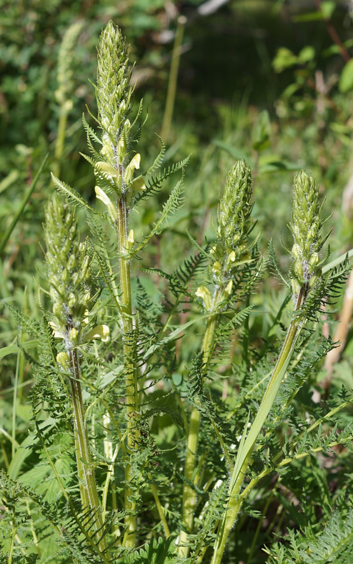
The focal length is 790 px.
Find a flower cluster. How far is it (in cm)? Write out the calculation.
Location: (67, 273)
Opposite edges: (58, 196), (76, 345)
Size in pixels = sqrt((76 - 58)^2 + (345 - 196)^2) = 150 px
Physical size ≈ 8.7 cm
Distance from the camera = focal length * physical size / size in pixels = 790 * 8.7 / 150 = 45.8 cm
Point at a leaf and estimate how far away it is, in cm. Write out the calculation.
Location: (165, 213)
Opposite edges: (133, 255), (183, 175)
Size in pixels = sqrt((183 - 133)^2 + (255 - 175)^2) = 94 px
Physical size ≈ 6.0 cm
Distance from the camera = focal length * physical size / size in pixels = 790 * 6.0 / 94 = 50.4 cm
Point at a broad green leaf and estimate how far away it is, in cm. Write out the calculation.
Location: (261, 131)
Opposite edges: (258, 150), (265, 110)
Size in pixels = sqrt((265 - 258)^2 + (150 - 110)^2) = 41 px
Physical size ≈ 4.4 cm
Distance from the camera = focal length * physical size / size in pixels = 790 * 4.4 / 41 = 84.8 cm
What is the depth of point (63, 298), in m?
0.456
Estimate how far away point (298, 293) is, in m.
0.499
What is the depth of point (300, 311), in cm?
48.9
